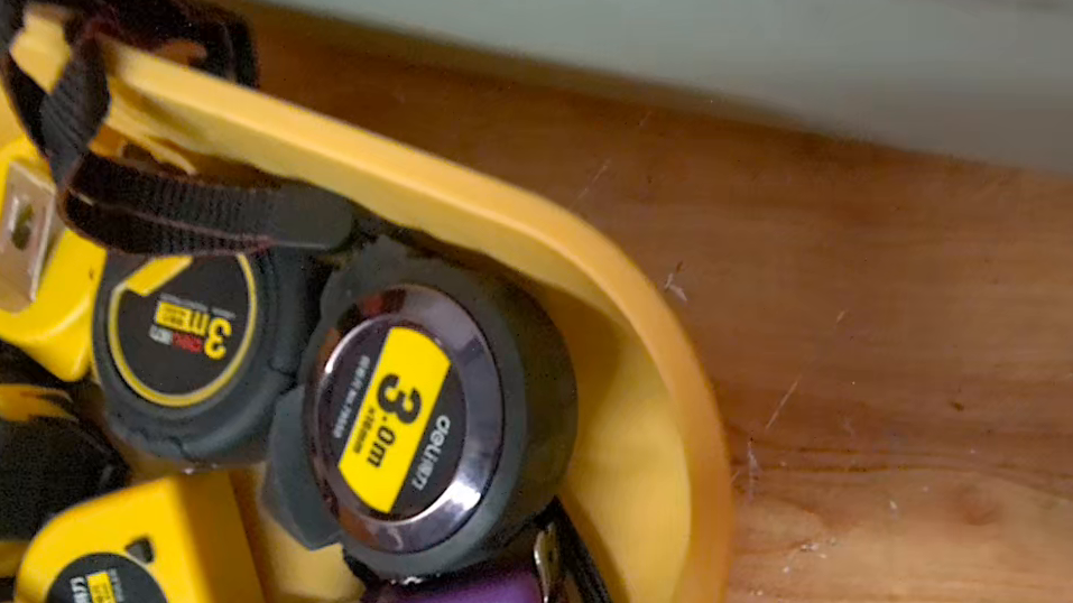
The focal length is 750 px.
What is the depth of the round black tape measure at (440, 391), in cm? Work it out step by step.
True size ≈ 6.2 cm
Endpoints: (371, 570), (486, 273)
Apparent size = √((486 - 371)² + (570 - 273)²) = 318 px
Depth = focal length · true size / apparent size = 750 · 6.2 / 318 = 14.6 cm
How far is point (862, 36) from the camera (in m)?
0.10
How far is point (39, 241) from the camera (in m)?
0.19
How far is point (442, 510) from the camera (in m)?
0.15
